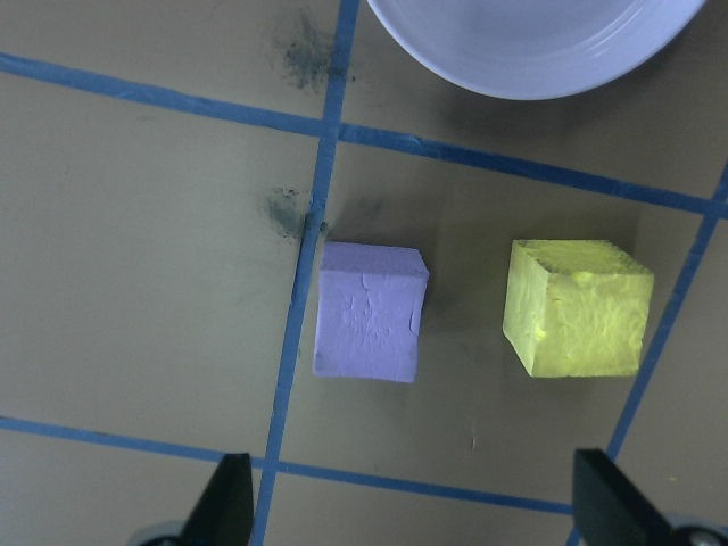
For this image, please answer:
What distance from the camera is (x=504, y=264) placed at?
33.1 centimetres

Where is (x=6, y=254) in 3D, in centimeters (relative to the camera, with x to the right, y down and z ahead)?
(-22.4, -1.0, 32.2)

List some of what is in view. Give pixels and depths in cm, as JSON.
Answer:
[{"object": "lavender plate", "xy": [535, 44], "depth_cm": 28.5}, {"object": "purple block", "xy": [371, 313], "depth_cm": 27.7}]

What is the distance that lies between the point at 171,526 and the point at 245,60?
33.3 centimetres

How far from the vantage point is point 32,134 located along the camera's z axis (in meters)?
0.300

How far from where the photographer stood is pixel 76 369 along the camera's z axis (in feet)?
1.143

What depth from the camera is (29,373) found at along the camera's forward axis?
34.9 cm

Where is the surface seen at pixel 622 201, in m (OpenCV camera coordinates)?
(0.154, -0.041, 0.320)

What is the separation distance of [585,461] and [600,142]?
0.741 feet

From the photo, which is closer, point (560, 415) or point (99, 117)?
point (99, 117)

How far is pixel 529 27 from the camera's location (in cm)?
28.4

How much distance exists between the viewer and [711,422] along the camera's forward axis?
0.373m

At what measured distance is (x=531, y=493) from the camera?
1.279 feet

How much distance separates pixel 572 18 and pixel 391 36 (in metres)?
0.098

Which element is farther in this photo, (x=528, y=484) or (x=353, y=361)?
(x=528, y=484)

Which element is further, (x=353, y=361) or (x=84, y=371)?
(x=84, y=371)

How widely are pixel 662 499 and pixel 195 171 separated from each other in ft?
1.335

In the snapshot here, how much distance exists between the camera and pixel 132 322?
0.339m
